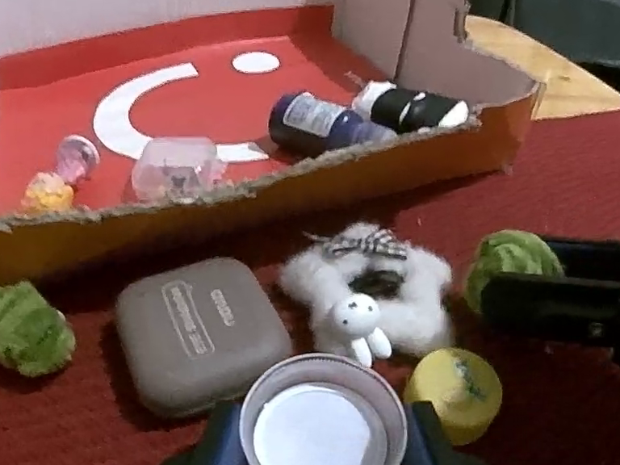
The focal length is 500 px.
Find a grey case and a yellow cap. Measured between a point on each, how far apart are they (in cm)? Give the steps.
Grey case: pixel (203, 328), depth ≈ 14.2 cm
Yellow cap: pixel (458, 383), depth ≈ 14.6 cm
Offset across the image ≈ 7.9 cm
Depth offset = 14.6 - 14.2 = 0.4 cm
Total distance = √(offset across the image² + depth offset²) = √(7.9² + 0.4²) = 7.9 cm
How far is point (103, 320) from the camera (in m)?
0.161
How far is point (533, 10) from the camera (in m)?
0.807
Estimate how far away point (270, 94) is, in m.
0.287
